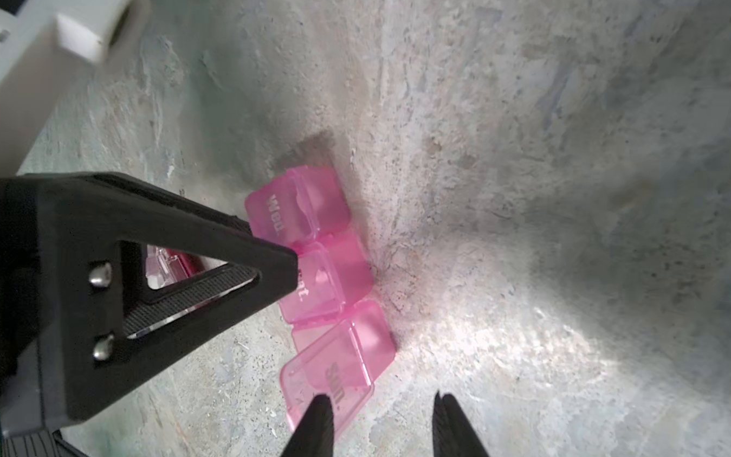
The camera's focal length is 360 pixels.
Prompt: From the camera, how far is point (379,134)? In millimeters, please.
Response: 142 mm.

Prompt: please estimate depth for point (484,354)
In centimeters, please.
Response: Estimated at 13.7 cm.

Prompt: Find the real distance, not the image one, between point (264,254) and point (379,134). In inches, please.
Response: Roughly 2.5 in.

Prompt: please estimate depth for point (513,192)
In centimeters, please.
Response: Point (513,192) sits about 11.8 cm away.

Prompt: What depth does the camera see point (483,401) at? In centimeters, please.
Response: Approximately 14.2 cm.

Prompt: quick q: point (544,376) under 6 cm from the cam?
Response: No.

